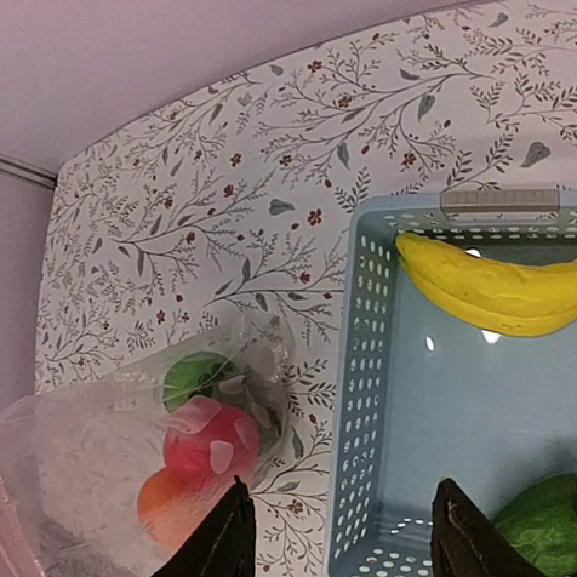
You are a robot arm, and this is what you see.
Prompt: In the camera image, the red fruit @ (211, 439) is present on which side of the yellow banana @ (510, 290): right or left?
Response: left

Prompt: In the camera image, which way does the gripper travel when it goes straight from the yellow banana over to the red fruit @ (211, 439): right or left?
Response: left

Prompt: After applying np.flipud to the image, which would appear higher, the red fruit @ (211, 439) or the yellow banana?
Response: the red fruit

